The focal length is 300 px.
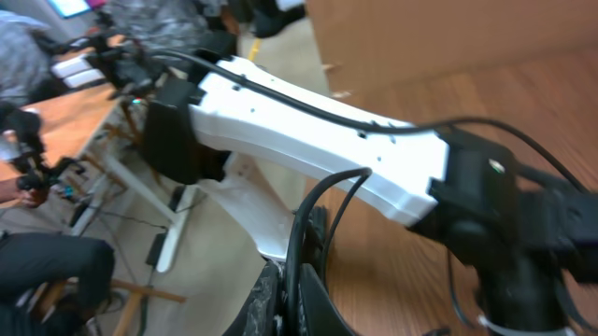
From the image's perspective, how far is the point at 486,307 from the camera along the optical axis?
245 millimetres

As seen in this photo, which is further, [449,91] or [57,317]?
[57,317]

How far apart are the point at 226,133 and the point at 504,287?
0.25 m

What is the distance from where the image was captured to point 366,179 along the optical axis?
216mm

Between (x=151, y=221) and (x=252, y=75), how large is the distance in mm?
2167

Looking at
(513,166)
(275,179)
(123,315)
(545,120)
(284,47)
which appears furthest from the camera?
(284,47)

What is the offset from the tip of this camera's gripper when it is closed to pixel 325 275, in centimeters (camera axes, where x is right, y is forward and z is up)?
(5.6, 47.6, -17.2)

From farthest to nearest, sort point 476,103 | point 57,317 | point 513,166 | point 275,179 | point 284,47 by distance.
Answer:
point 284,47 → point 275,179 → point 57,317 → point 476,103 → point 513,166

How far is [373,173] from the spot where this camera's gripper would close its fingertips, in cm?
13.0

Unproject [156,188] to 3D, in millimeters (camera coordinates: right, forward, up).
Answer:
(-1099, 2376, -170)

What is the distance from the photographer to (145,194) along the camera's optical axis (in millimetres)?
1827

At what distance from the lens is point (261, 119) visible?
0.22 meters

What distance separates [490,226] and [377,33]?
0.71m

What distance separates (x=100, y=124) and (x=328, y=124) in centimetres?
158.2

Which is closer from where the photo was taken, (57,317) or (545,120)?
(545,120)

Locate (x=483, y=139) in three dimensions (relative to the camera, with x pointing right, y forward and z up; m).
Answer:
(0.142, 0.228, 0.020)

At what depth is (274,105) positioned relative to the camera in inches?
8.96

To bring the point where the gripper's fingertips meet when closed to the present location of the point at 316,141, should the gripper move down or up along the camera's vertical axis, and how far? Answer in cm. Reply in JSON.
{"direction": "up", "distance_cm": 5.3}

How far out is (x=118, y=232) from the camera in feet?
7.10

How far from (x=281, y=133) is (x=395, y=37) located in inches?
27.78

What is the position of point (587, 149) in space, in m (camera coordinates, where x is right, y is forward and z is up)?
(0.551, 0.569, 0.032)

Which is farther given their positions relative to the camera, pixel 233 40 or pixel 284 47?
pixel 284 47

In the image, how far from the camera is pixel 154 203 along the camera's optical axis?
6.195ft

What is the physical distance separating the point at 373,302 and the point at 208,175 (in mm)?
378

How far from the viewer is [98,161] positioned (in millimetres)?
1589

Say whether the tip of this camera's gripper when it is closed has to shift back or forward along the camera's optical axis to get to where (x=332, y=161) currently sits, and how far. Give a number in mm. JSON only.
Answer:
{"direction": "forward", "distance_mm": 124}

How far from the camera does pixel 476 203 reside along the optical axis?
7.69 inches
